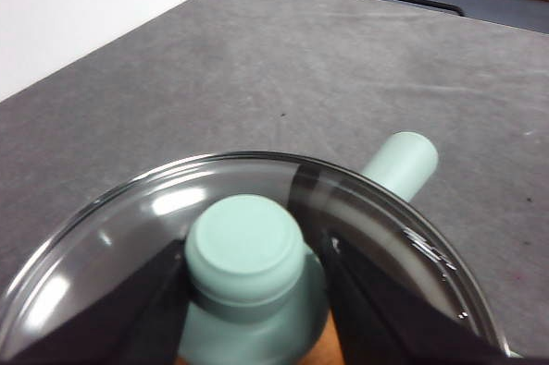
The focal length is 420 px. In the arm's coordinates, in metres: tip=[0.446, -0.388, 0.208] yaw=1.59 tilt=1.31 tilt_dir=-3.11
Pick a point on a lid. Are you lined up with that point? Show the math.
Lid: pixel (128, 225)
Spot straight below the gripper: (263, 244)
Gap right in the picture ≈ -0.055 m
Gap up in the picture ≈ 0.035 m
Picture right, in the arm's axes = (cos(yaw), sin(yaw)) = (cos(1.59), sin(1.59)) = (-0.019, 1.000)
Picture up, in the arm's axes = (-sin(yaw), cos(yaw)) = (-1.000, -0.019)
Move = gap right * picture right + gap up * picture up = -0.055 * (-0.019, 1.000) + 0.035 * (-1.000, -0.019) = (-0.034, -0.056) m
Goal = tip + move = (0.446, -0.388) + (-0.034, -0.056) = (0.412, -0.444) m
Distance to move = sqrt((-0.034)^2 + (-0.056)^2) = 0.066 m
Lined up (within 0.02 m)? 0.066 >= 0.02, so no
